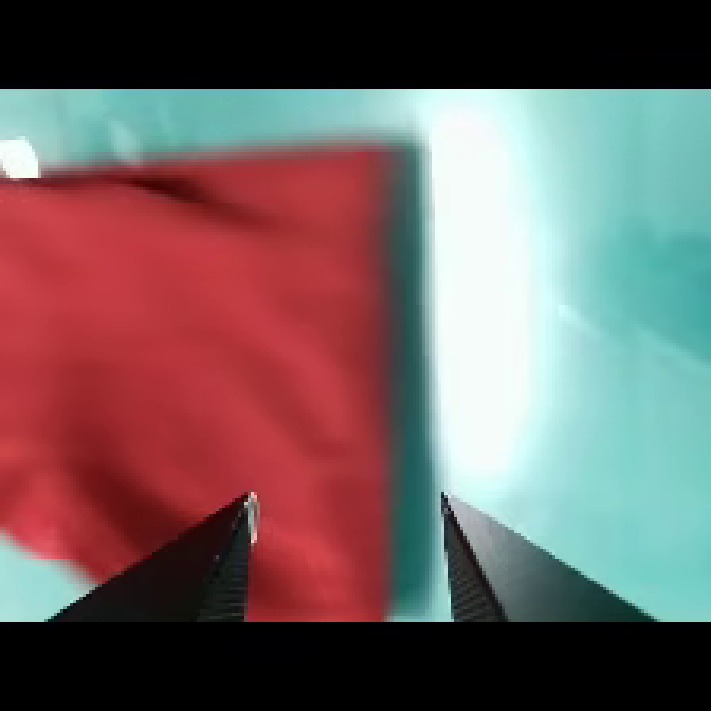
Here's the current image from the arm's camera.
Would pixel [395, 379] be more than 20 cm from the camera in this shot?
yes
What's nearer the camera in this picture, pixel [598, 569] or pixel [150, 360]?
pixel [598, 569]
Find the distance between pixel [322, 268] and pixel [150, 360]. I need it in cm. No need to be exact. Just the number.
9
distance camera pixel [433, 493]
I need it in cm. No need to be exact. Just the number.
28
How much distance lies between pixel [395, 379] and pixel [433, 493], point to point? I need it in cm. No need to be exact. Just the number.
5
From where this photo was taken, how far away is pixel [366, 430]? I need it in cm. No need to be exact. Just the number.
27
